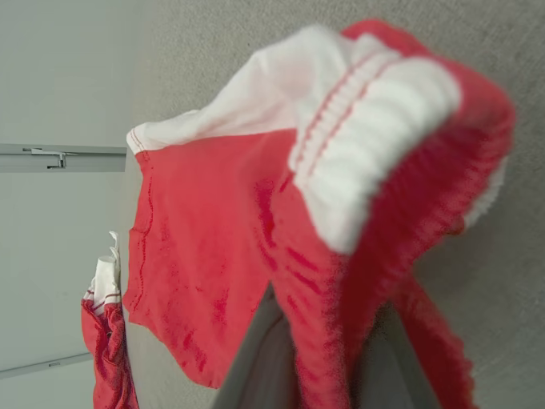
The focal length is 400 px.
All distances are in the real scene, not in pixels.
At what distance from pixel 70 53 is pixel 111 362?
545 mm

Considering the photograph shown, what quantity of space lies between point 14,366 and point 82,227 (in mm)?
633

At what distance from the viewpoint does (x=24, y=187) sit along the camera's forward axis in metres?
0.893

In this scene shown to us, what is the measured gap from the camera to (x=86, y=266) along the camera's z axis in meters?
1.124

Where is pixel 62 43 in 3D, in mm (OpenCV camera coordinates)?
(-369, -283, 727)

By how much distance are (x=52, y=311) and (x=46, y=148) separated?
57.9 cm

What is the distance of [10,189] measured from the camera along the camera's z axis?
2.899 feet

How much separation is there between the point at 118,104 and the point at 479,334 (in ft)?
2.821

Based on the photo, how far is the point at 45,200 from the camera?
0.936m

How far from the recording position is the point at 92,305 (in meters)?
0.593

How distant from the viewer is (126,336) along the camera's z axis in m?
0.542

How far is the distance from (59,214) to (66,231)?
64mm

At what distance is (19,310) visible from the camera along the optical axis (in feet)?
3.773

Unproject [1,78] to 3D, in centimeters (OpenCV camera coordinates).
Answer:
(-47.6, -22.2, 73.3)

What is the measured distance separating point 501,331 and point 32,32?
822mm

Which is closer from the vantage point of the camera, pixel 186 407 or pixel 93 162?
pixel 186 407

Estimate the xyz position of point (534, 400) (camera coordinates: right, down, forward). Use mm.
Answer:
(79, 59, 111)

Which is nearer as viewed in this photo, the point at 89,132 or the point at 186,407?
the point at 186,407

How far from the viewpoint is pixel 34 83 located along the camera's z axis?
75.9 cm

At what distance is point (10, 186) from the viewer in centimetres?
88.0
